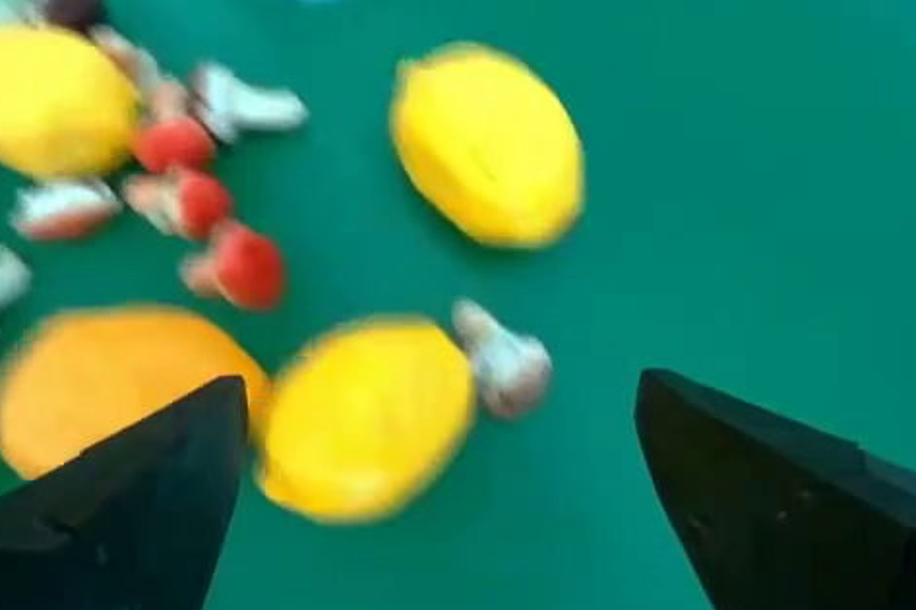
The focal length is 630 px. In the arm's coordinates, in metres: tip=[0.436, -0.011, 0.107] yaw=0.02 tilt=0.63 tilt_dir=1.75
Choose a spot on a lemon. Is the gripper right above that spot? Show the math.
Lemon: pixel (365, 415)
Where the gripper would land: (438, 437)
Error right in the image ≈ -0.021 m
Error up in the image ≈ 0.005 m
Image right, in the arm's axes = (cos(yaw), sin(yaw)) = (cos(0.02), sin(0.02)) = (1.000, 0.020)
Image up, in the arm's axes = (-sin(yaw), cos(yaw)) = (-0.020, 1.000)
Move = error right · image right + error up · image up = -0.021 · (1.000, 0.020) + 0.005 · (-0.020, 1.000) = (-0.021, 0.005) m
New position = tip + move = (0.436, -0.011) + (-0.021, 0.005) = (0.415, -0.006) m
Distance to move = √((-0.021)² + 0.005²) = 0.022 m
Lined up (within 0.02 m)? 0.022 ≥ 0.02, so no
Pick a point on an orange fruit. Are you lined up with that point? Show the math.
Orange fruit: pixel (122, 384)
Where the gripper would land: (438, 437)
Error right in the image ≈ -0.095 m
Error up in the image ≈ 0.015 m
Image right, in the arm's axes = (cos(yaw), sin(yaw)) = (cos(0.02), sin(0.02)) = (1.000, 0.020)
Image up, in the arm's axes = (-sin(yaw), cos(yaw)) = (-0.020, 1.000)
Move = error right · image right + error up · image up = -0.095 · (1.000, 0.020) + 0.015 · (-0.020, 1.000) = (-0.095, 0.013) m
New position = tip + move = (0.436, -0.011) + (-0.095, 0.013) = (0.341, 0.002) m
Distance to move = √((-0.095)² + 0.013²) = 0.096 m
Lined up (within 0.02 m)? 0.096 ≥ 0.02, so no
